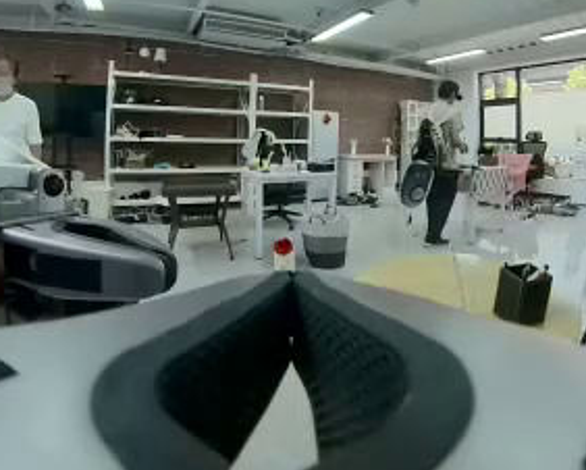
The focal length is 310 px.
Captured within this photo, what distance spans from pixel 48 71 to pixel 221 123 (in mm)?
2853

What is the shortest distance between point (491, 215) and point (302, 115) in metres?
3.400

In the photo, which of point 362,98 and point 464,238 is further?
point 362,98

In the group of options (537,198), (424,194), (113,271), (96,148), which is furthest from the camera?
(537,198)

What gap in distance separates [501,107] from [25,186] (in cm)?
676.6

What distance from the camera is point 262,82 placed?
4.774 meters

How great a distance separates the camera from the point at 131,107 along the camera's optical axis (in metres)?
3.671

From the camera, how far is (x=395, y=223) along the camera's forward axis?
428.7 cm

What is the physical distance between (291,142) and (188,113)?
70.55 inches

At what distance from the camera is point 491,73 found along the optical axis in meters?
4.848

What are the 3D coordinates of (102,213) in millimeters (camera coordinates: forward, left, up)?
(3852, 2482, 153)

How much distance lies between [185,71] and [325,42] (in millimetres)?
2512

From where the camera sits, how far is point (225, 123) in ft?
15.735

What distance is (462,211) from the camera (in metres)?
4.461

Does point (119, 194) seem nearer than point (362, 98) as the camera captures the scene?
Yes

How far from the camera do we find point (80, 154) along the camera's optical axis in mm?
4030

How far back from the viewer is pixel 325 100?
5276 millimetres

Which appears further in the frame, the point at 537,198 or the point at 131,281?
the point at 537,198

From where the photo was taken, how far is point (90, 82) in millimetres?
3834

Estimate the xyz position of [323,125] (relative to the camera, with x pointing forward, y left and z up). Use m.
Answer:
(5.186, -0.532, 1.845)

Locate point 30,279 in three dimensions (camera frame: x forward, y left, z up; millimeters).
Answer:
(165, 155, -38)

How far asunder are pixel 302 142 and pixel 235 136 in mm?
1139

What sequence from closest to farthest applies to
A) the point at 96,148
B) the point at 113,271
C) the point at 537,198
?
the point at 113,271 < the point at 96,148 < the point at 537,198
